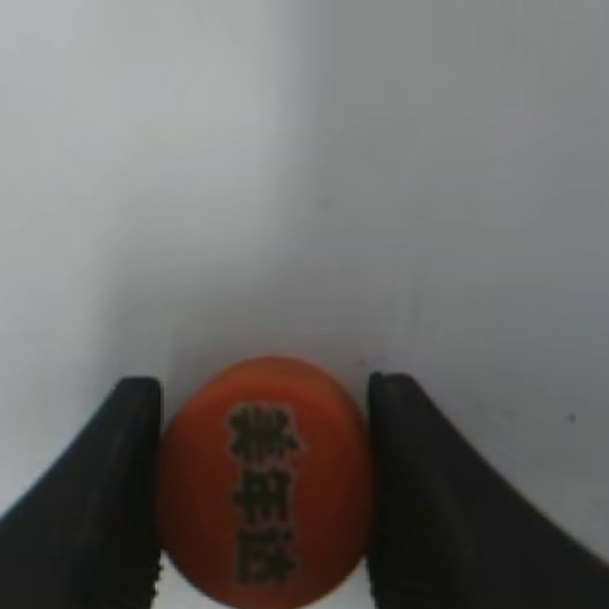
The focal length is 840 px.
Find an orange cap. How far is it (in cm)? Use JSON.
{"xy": [266, 459], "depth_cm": 9.0}
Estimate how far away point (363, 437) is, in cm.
10.0
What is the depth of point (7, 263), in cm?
11.3
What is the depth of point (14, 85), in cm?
11.0
